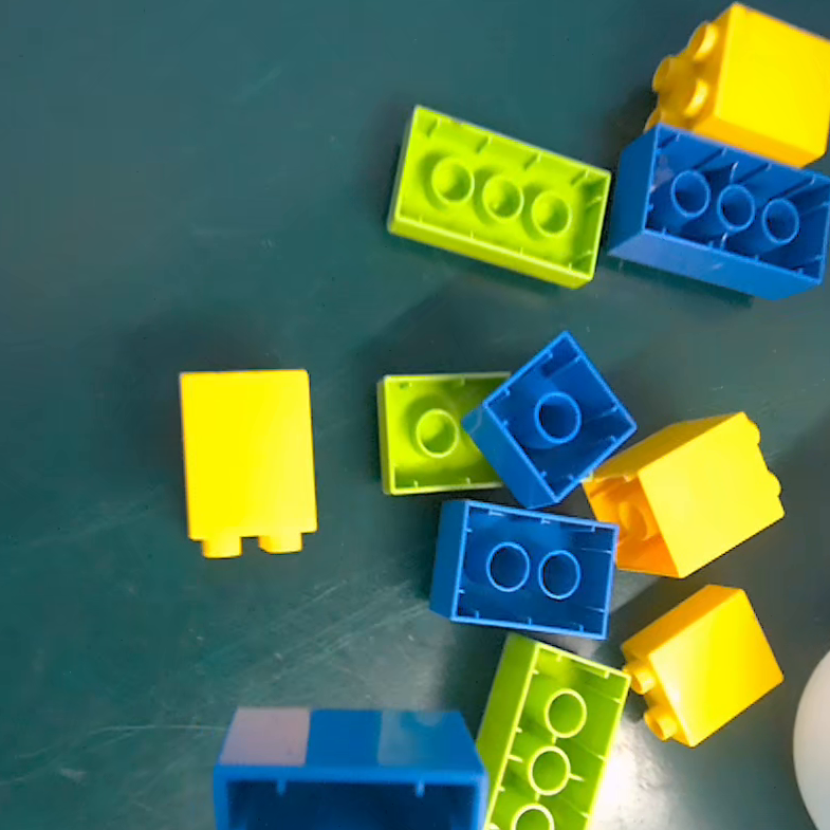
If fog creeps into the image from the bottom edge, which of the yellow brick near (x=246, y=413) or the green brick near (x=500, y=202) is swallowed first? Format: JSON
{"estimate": "the yellow brick"}

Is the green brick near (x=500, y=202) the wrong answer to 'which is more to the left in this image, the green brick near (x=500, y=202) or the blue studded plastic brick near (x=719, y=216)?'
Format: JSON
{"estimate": "no"}

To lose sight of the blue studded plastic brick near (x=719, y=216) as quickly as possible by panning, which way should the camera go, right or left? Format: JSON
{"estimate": "left"}

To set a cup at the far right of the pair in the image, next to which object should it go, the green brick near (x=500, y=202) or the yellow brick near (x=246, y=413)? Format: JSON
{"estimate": "the green brick"}

